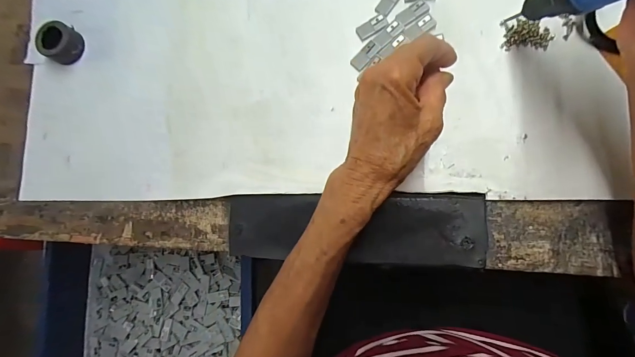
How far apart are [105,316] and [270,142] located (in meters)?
0.415

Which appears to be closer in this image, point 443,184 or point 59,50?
point 443,184

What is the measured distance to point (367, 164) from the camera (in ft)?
0.674

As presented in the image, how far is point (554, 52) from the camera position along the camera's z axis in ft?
0.868

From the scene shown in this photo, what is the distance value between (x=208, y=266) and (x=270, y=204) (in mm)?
227

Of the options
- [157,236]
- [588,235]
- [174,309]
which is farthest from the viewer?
[174,309]

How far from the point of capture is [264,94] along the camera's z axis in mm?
289

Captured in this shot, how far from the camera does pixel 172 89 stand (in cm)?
30.9

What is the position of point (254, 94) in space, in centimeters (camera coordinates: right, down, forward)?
(-5.9, -7.8, 28.9)

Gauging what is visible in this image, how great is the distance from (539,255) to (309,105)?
230 millimetres

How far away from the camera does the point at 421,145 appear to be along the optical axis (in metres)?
0.205

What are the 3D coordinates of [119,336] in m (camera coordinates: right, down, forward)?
(-0.296, 0.237, 0.465)

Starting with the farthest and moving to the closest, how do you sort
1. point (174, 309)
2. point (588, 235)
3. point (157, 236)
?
point (174, 309) > point (157, 236) > point (588, 235)

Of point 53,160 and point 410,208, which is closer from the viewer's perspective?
point 410,208

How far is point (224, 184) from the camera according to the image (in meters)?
0.281

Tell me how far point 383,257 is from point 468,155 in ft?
0.372

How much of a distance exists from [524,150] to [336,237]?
174mm

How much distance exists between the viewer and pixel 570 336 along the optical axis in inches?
13.64

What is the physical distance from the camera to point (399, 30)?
0.928 feet

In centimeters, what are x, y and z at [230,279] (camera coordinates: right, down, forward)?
(-12.2, 14.2, 43.7)

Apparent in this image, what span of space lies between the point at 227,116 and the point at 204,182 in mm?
65

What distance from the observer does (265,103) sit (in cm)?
28.9

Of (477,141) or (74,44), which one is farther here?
(74,44)
